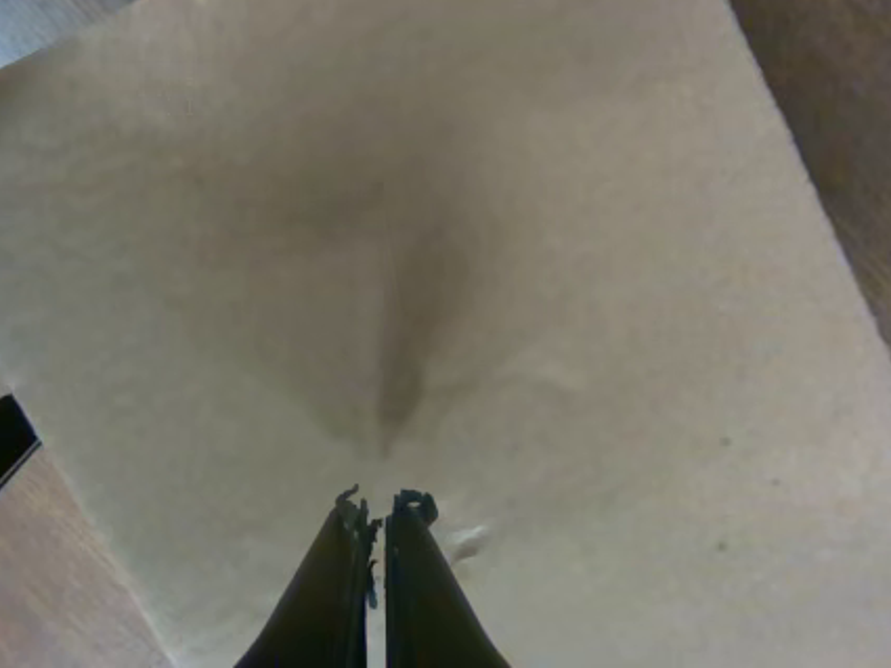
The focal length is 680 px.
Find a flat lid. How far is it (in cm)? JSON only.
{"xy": [405, 273], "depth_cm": 11.3}
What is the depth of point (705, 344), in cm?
11.8
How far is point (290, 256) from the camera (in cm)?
11.1
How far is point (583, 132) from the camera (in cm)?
11.4
